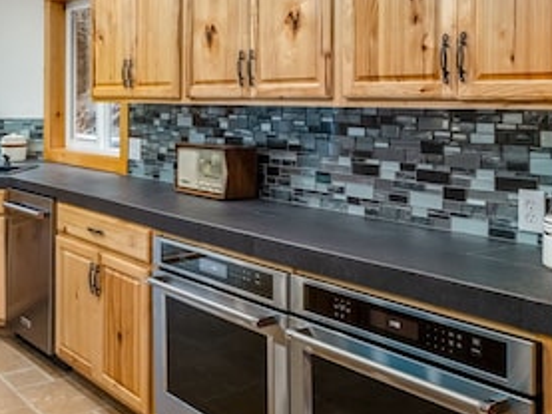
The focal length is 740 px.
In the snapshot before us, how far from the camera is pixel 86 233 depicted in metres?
3.23

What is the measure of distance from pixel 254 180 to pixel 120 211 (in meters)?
0.58

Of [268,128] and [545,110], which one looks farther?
[268,128]

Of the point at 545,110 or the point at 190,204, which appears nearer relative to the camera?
the point at 545,110

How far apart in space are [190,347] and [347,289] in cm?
81

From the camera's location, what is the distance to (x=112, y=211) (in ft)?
9.85

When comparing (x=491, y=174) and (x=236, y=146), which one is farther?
(x=236, y=146)

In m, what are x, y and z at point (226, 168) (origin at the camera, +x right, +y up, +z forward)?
(-0.21, 0.16, 3.03)

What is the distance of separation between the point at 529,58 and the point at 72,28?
11.3 feet

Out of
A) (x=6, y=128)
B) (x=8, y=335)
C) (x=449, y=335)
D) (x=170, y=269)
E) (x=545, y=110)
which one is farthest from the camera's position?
(x=6, y=128)

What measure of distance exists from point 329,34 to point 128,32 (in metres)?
1.30

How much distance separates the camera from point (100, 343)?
3.18m

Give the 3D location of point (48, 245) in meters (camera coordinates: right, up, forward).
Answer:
(-1.10, -0.19, 3.50)

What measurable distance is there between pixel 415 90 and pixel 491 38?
0.27 m

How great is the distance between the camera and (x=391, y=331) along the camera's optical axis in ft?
6.48

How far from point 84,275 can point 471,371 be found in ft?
6.27

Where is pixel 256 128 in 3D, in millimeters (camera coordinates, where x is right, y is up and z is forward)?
(-92, 345, 3233)

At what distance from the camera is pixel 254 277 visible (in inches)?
92.7

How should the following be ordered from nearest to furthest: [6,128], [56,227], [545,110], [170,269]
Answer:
1. [545,110]
2. [170,269]
3. [56,227]
4. [6,128]

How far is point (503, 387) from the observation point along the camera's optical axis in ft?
5.86

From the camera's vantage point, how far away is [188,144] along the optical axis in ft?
10.7

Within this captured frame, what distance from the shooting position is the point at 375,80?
2360mm

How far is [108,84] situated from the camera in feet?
11.7
